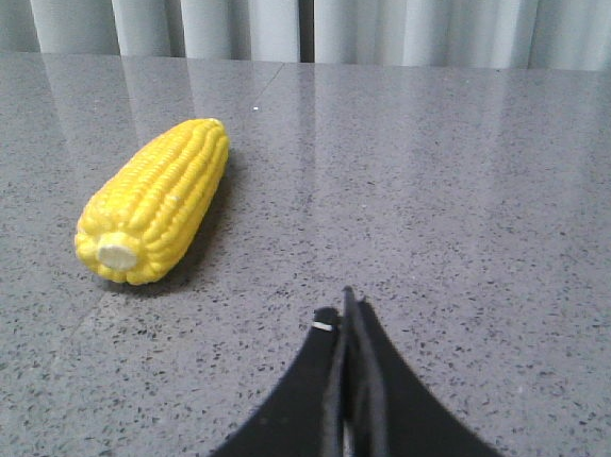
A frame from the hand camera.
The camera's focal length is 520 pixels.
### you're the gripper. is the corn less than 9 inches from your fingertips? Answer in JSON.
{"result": true}

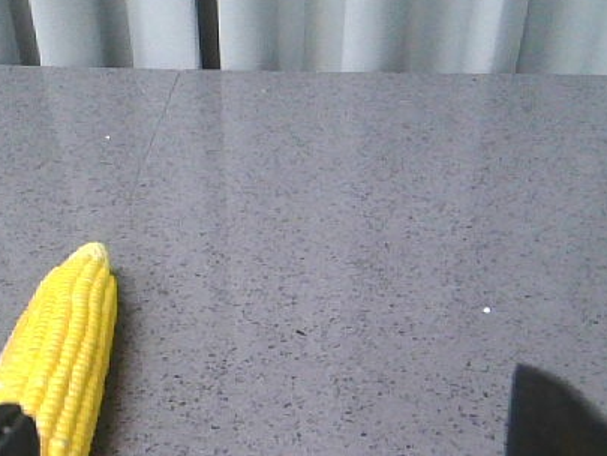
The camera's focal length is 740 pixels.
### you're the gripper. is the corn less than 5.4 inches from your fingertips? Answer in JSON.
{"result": false}

